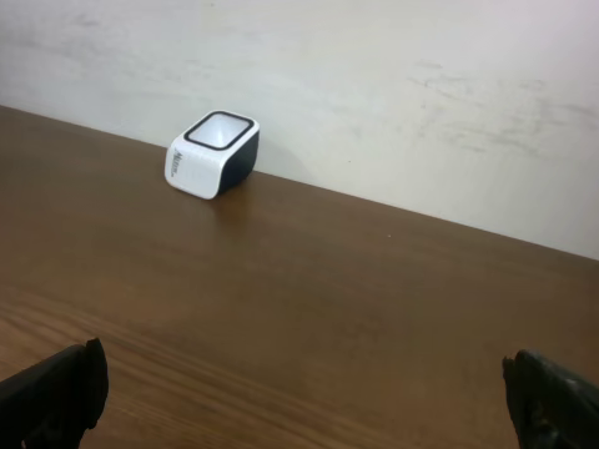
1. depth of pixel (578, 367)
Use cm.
Roughly 37.9 cm.
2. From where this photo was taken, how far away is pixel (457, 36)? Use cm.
Maybe 51.2 cm.
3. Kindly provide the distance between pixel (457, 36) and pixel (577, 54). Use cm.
My estimate is 14.2 cm.
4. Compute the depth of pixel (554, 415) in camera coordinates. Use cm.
Estimated at 7.7 cm.
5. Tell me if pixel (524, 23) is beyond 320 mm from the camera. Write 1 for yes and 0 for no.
1
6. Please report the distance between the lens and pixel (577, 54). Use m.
The camera is 0.486 m from pixel (577, 54).
